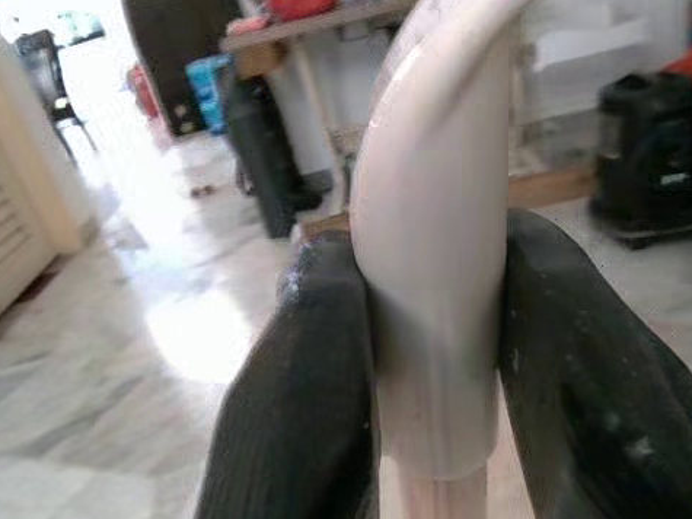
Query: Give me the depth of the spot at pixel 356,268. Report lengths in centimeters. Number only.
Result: 8.2
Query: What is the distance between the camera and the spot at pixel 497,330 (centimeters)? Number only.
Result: 8.4
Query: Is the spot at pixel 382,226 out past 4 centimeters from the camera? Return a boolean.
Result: true
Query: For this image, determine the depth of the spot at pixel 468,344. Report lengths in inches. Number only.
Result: 3.2
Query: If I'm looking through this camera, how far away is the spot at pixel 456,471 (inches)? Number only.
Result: 4.0
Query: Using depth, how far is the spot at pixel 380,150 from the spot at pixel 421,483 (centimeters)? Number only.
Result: 6.5
